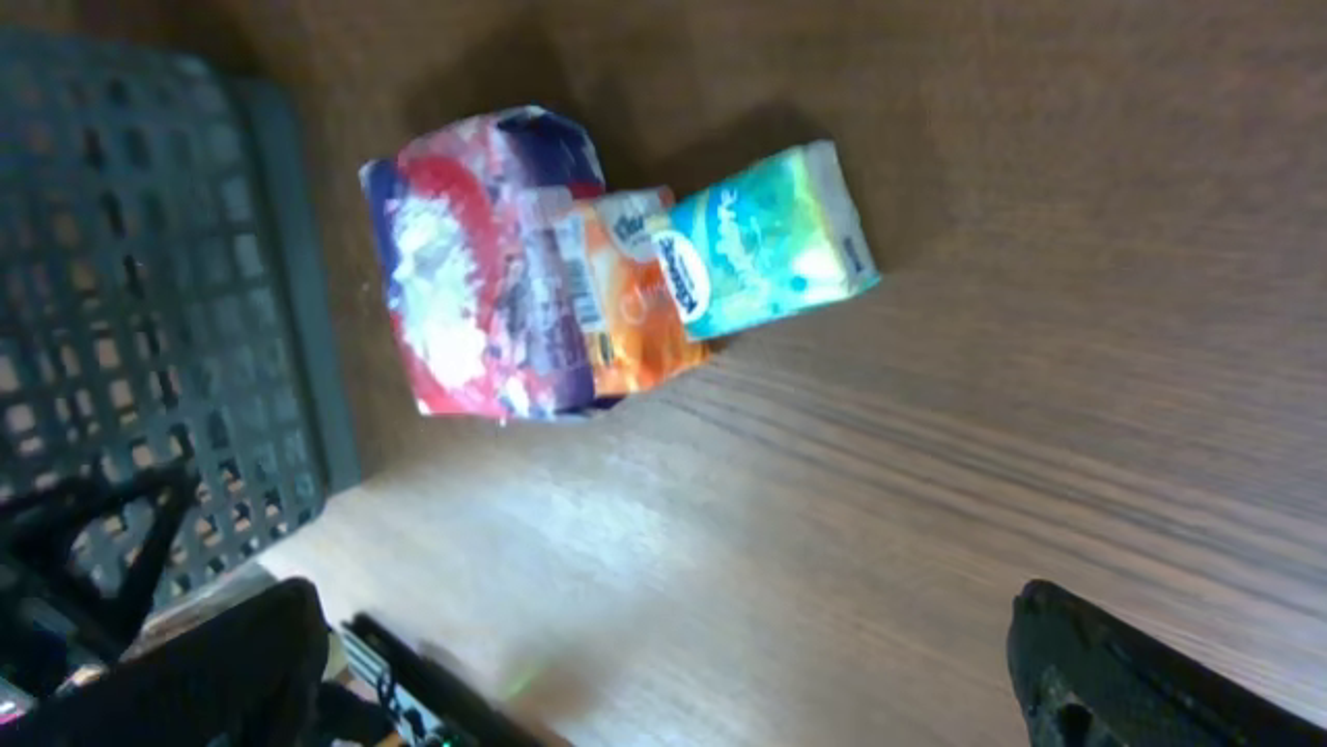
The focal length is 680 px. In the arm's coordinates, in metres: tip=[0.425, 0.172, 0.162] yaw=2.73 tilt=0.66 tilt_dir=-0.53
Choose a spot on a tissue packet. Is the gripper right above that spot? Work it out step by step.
Tissue packet: pixel (488, 260)
Spot straight below the gripper: (980, 334)
Offset right in the image: about -0.185 m
Offset up in the image: about 0.011 m
Image right, in the arm's axes = (cos(yaw), sin(yaw)) = (cos(2.73), sin(2.73)) = (-0.916, 0.400)
Image up, in the arm's axes = (-sin(yaw), cos(yaw)) = (-0.400, -0.916)
Move = offset right * image right + offset up * image up = -0.185 * (-0.916, 0.400) + 0.011 * (-0.400, -0.916) = (0.165, -0.084) m
New position = tip + move = (0.425, 0.172) + (0.165, -0.084) = (0.590, 0.088) m
Distance to move = sqrt(0.165^2 + (-0.084)^2) = 0.185 m
Lined up (within 0.02 m)? 0.185 >= 0.02, so no
